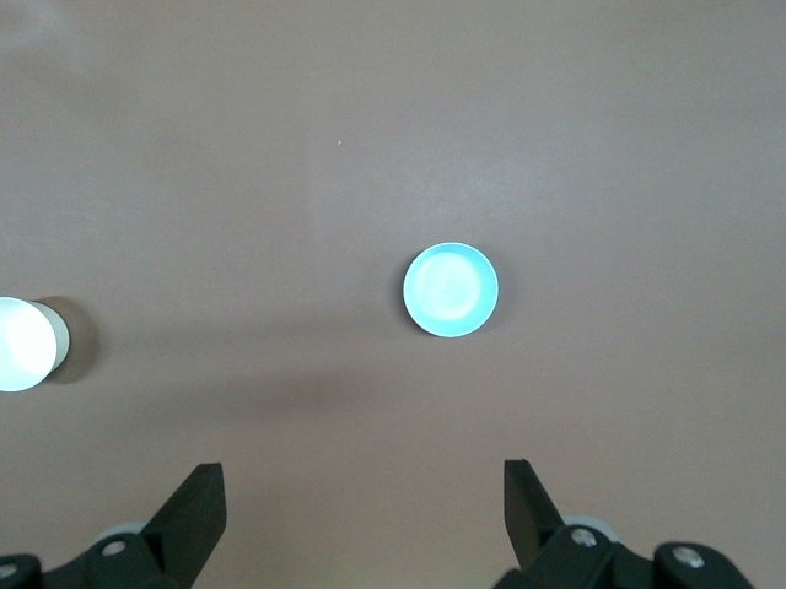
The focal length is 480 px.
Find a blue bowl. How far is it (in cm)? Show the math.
Position in the image: (451, 288)
Opposite edges: (403, 290), (498, 290)
Size in pixels = 498 - 403 = 95 px
Real size ≈ 12.3 cm
Depth = focal length × real size / size in pixels = 480 × 12.3 / 95 = 62.1 cm
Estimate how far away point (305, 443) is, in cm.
66.2
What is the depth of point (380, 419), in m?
0.660
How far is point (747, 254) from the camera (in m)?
0.638
